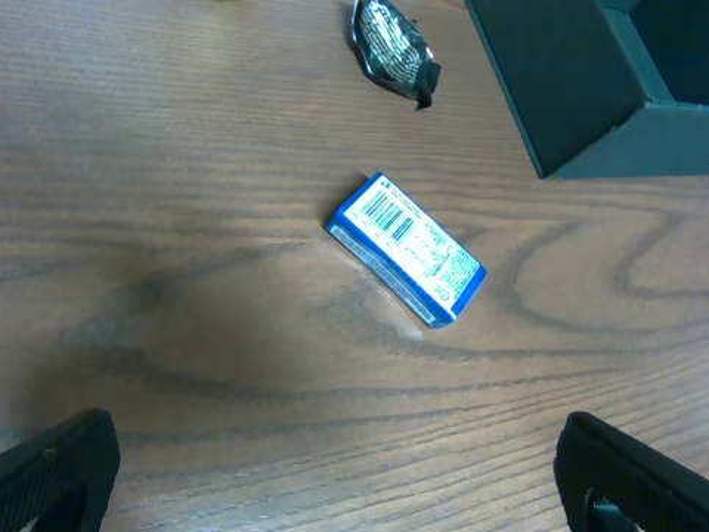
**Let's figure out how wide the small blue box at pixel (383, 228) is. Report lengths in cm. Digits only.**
3.8

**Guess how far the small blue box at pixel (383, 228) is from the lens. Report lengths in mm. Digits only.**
230

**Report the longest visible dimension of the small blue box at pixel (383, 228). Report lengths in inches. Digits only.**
3.0

